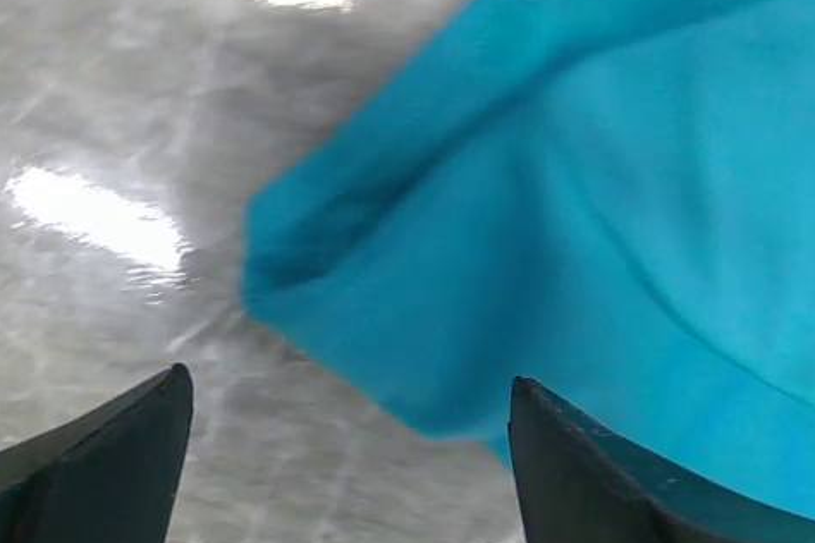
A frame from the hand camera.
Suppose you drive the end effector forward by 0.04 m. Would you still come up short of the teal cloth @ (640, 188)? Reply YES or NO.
YES
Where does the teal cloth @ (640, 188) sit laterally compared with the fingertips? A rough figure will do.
right by 0.08 m
